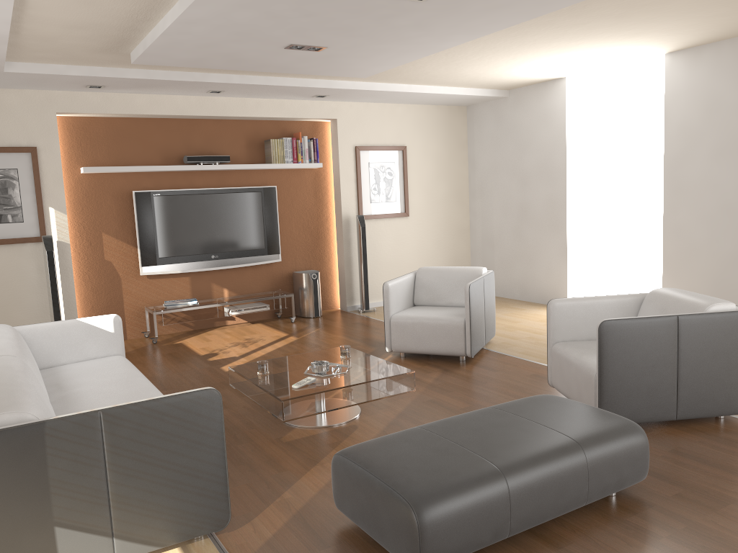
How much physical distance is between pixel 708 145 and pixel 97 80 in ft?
17.9

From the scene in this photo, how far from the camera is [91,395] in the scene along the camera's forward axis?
3522 millimetres

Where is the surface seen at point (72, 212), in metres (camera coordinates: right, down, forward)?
(-2.97, -0.64, 6.39)

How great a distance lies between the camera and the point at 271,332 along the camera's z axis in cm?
680

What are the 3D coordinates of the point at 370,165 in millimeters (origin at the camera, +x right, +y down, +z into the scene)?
(13, -1361, 7812)

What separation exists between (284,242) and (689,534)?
5.72 meters

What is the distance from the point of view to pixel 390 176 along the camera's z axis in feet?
26.2

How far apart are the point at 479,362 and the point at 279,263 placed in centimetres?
319

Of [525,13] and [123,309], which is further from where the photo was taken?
[123,309]

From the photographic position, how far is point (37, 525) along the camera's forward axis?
7.51 ft

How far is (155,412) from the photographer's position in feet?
8.11

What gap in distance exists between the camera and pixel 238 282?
7.34m

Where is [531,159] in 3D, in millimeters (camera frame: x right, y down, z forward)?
(1936, -1395, 7615)

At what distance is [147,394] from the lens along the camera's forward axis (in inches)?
136

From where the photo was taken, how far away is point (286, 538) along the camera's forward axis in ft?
8.74

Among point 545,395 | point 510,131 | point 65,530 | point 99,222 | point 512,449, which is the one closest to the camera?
point 65,530

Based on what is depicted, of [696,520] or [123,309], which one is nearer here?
[696,520]

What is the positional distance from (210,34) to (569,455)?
341 centimetres

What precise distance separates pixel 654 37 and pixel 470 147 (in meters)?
3.36

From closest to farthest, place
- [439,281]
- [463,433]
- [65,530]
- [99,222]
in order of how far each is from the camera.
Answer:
[65,530] → [463,433] → [439,281] → [99,222]

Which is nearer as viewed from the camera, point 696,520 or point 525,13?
point 696,520

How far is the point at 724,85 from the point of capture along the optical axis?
558cm

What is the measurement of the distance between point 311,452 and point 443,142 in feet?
18.7
